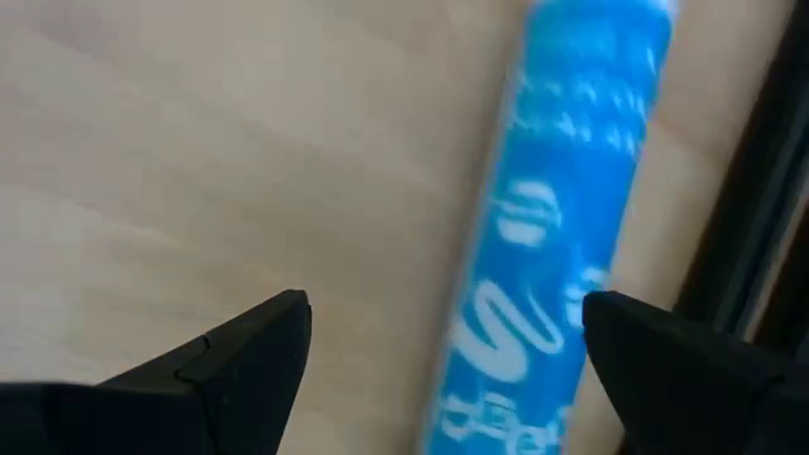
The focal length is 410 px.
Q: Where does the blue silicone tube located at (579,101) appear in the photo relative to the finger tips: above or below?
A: In the photo, the blue silicone tube located at (579,101) is above the finger tips.
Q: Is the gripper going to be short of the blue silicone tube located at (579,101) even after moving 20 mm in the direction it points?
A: Yes.
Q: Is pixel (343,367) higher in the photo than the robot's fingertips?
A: No.
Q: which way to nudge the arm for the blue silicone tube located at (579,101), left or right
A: The answer is right.
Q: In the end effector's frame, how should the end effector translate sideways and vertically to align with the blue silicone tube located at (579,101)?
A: Go 50 mm to the right and 48 mm up.
